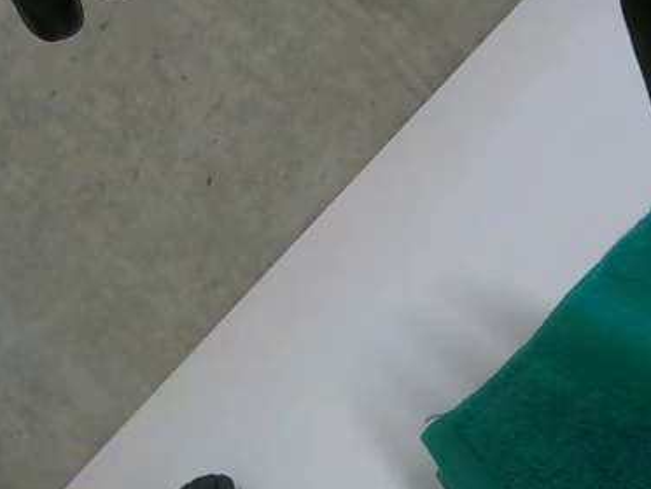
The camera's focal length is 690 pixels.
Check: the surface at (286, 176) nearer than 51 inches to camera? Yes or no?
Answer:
yes
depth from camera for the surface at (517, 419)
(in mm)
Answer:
260 millimetres
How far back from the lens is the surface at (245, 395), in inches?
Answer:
19.0 inches
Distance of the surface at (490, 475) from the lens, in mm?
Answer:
251 millimetres
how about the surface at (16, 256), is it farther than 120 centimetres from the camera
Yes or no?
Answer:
no
